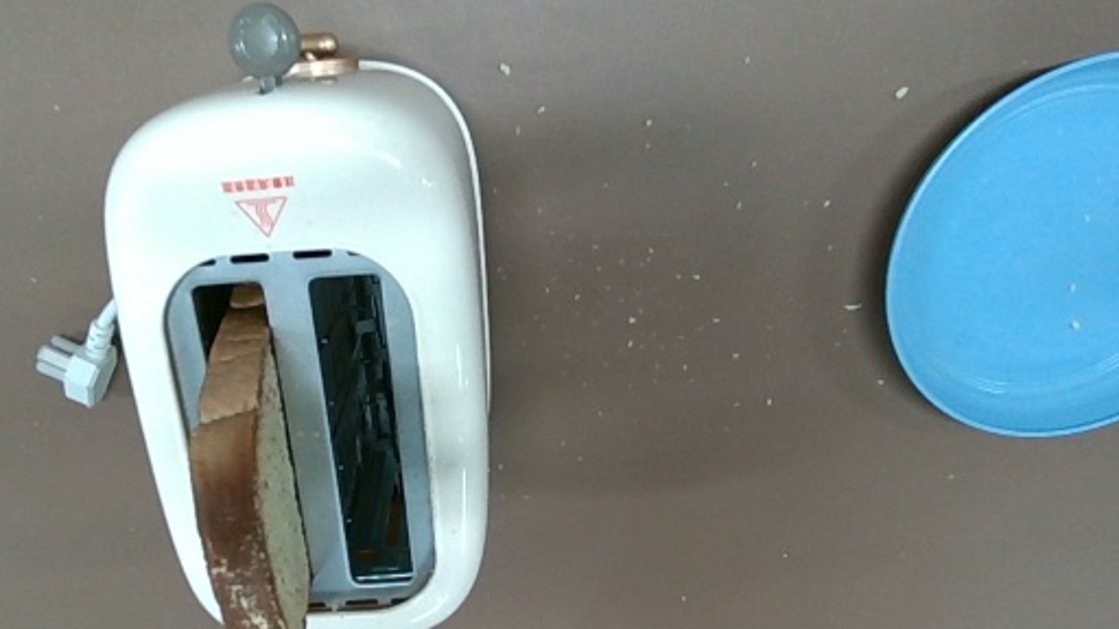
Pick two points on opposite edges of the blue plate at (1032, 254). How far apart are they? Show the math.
Physical span ~ 18.4 cm
Edge pixels: (1014, 90), (1014, 435)
Span in the image = 435 - 90 = 345 px
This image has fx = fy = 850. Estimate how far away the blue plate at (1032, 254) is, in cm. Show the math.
Distance from the camera = focal length * physical span / span in the image = 850 * 18.4 / 345 = 45.3 cm
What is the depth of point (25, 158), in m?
0.434
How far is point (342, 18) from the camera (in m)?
0.406
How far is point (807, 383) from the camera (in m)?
0.478
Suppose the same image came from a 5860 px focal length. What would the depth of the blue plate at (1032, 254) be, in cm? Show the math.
Distance from the camera = focal length * physical span / span in the image = 5860 * 18.4 / 345 = 312.5 cm
